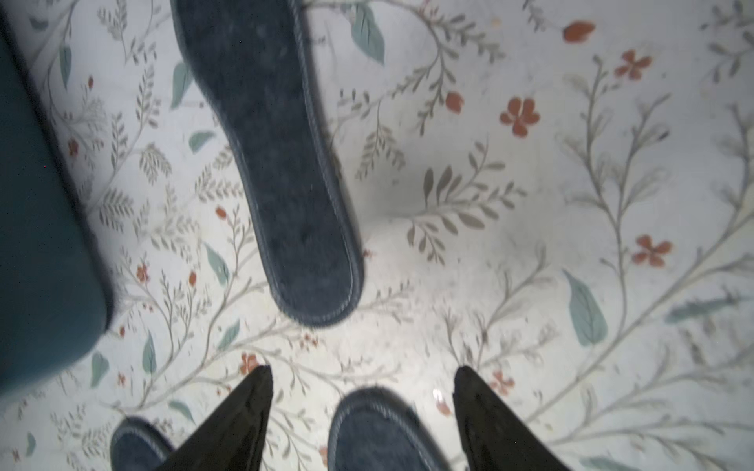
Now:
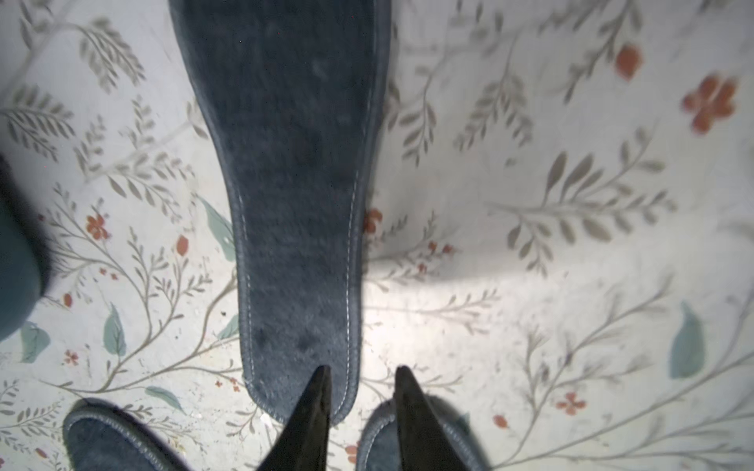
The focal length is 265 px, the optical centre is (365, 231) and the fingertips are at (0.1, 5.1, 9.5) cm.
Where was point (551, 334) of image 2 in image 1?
[463, 315]
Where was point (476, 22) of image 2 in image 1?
[353, 101]
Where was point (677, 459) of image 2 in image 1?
[626, 438]
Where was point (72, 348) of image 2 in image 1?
[122, 371]
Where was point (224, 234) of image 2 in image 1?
[218, 265]
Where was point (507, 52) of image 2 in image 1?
[376, 113]
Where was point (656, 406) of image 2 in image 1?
[581, 378]
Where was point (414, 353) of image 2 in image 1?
[358, 346]
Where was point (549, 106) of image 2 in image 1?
[411, 140]
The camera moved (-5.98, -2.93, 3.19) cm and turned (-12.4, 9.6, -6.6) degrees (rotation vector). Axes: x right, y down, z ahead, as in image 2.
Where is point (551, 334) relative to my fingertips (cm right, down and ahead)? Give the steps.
Match in image 1: (463, 315)
Lens distortion: small
Corrected for the turn = (463, 315) rotated by (12.4, -9.6, 6.6) degrees = (406, 260)
Parallax in x = 406 − 551 = -145 px
Pixels from centre = 406 − 365 = 41 px
Depth = (focal length × move right − pixels from centre × move ahead) ÷ parallax = (265 × (-5.98) − 41 × 3.19) ÷ (-145) = (-1584.7 − 130.79) ÷ (-145) = -1715.49 ÷ (-145) = 11.8 cm
Right of the camera ≈ 8.4 cm
Down from the camera ≈ 4.3 cm
From the fingertips = (right, down, depth) − fingertips = (8.4, 4.3, 11.8) − (0.1, 5.1, 9.5) = (8.3, -0.8, 2.3) cm
If I closed now, would that point be between the fingertips? no
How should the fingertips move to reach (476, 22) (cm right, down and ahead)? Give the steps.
Match in image 1: (353, 101)
Lens distortion: small
Corrected for the turn = (353, 101) rotated by (12.4, -9.6, 6.6) degrees = (324, 13)
Parallax in x = 324 − 476 = -152 px
Pixels from centre = 324 − 365 = -41 px
Depth = (focal length × move right − pixels from centre × move ahead) ÷ parallax = (265 × (-5.98) − (-41) × 3.19) ÷ (-152) = (-1584.7 − (-130.79)) ÷ (-152) = -1453.91 ÷ (-152) = 9.6 cm
Right of the camera ≈ 4.0 cm
Down from the camera ≈ -7.0 cm
From the fingertips = (right, down, depth) − fingertips = (4.0, -7.0, 9.6) − (0.1, 5.1, 9.5) = (3.9, -12.1, 0.1) cm
If I closed now, would that point be between the fingertips? no
